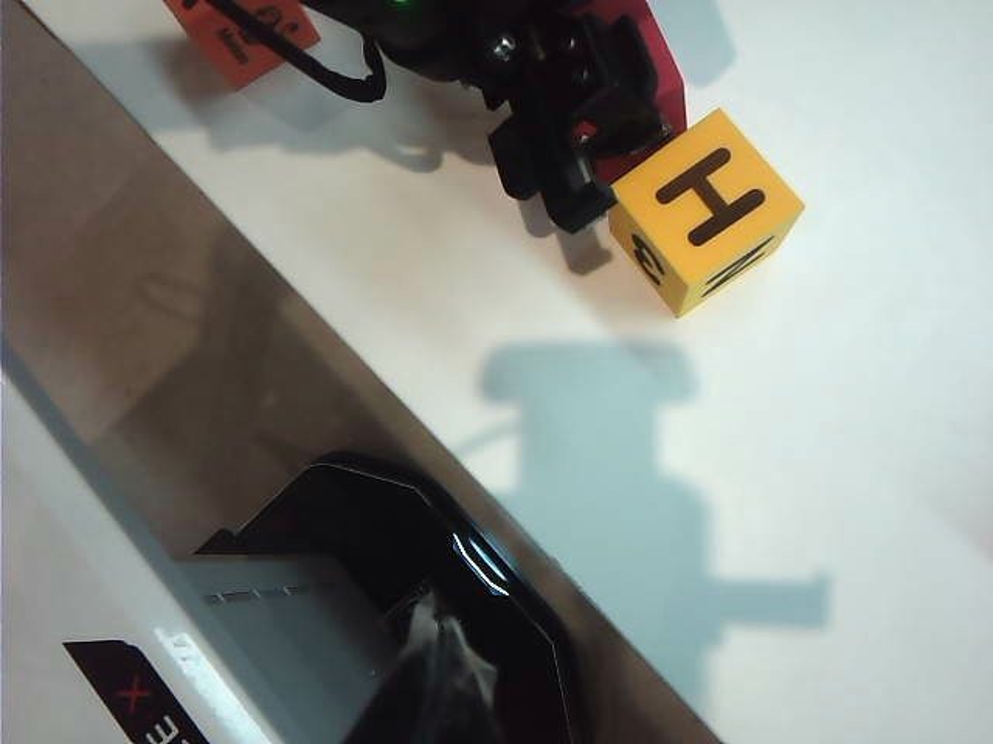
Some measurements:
Advance the TCP 40 cm along its approach direction: would it remain short of the yellow block?
Answer:
No
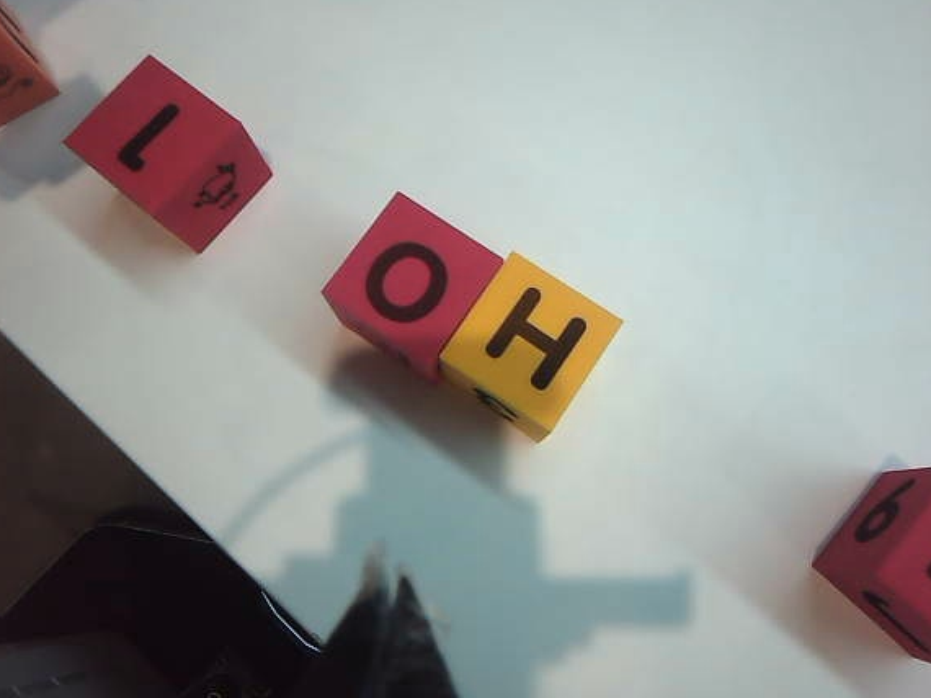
Advance the TCP 7 cm along its approach direction: would it remain short of the yellow block?
Answer:
Yes
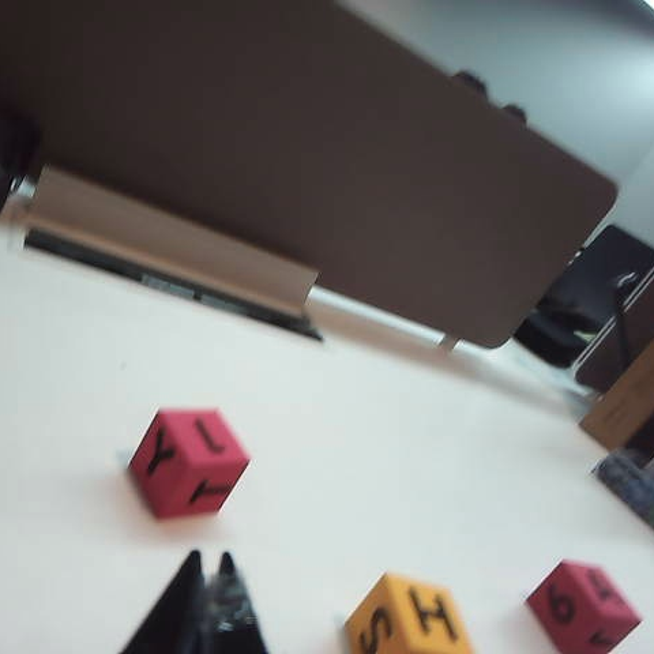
Advance the TCP 30 cm along its approach direction: would it remain short of the yellow block?
Answer:
No
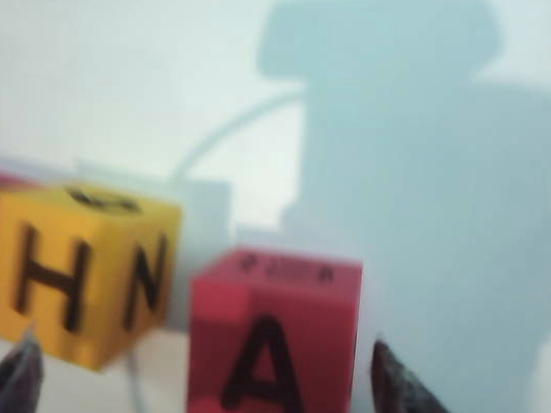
Advance the TCP 3 cm along its approach direction: would it remain short of the yellow block?
Answer:
Yes
